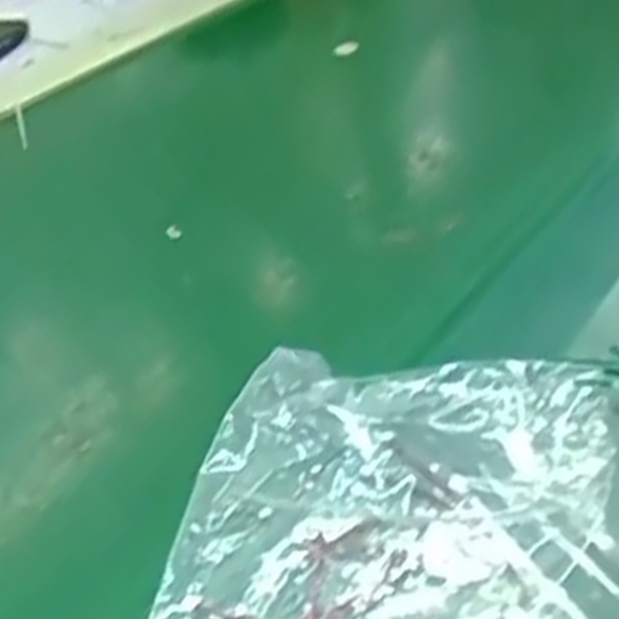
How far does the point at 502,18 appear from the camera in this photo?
5.267 feet

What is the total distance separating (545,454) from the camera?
1.509ft

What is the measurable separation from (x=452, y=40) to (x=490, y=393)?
1265 mm

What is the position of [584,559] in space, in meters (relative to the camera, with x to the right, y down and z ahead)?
(0.099, 0.089, 0.414)

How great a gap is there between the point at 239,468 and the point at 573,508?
0.13m

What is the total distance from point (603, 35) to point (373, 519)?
1.04m

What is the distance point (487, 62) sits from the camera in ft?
5.32

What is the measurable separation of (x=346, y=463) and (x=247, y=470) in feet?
0.13

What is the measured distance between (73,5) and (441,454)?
2.378ft

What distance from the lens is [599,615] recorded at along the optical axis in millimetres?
395

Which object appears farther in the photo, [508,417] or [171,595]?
[508,417]

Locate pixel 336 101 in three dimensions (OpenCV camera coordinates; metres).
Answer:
(0.028, -0.218, 1.169)

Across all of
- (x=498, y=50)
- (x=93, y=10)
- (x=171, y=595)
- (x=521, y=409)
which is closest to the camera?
(x=171, y=595)

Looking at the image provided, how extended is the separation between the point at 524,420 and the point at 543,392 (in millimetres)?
20

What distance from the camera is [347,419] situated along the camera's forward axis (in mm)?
462

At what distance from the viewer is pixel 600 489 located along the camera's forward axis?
43.4cm

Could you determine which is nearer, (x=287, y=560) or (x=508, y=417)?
(x=287, y=560)

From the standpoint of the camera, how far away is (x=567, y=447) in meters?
0.46

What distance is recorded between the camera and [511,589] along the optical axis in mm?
405

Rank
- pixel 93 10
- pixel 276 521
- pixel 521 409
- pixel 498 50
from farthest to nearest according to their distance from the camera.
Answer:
pixel 498 50, pixel 93 10, pixel 521 409, pixel 276 521

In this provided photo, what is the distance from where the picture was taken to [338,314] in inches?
32.77

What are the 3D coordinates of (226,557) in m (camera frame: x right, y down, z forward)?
(-0.030, 0.090, 0.413)

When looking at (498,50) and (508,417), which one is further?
(498,50)
